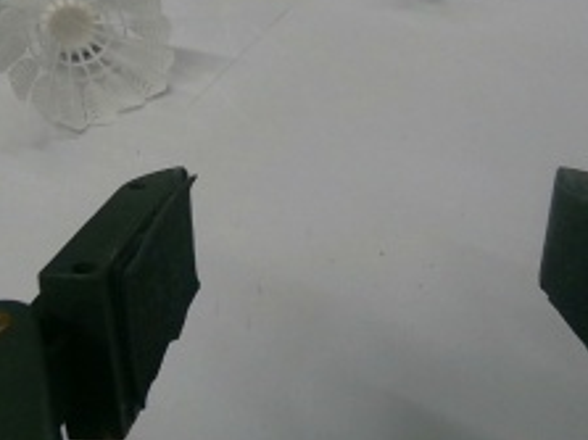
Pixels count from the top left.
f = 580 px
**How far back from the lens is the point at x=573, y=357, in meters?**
0.133 m

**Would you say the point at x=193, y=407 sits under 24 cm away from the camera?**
yes

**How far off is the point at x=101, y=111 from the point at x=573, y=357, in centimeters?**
18.7 cm

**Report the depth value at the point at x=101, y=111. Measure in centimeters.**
22.9 cm

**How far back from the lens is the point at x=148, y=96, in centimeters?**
23.2 cm

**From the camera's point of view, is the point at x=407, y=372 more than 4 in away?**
yes

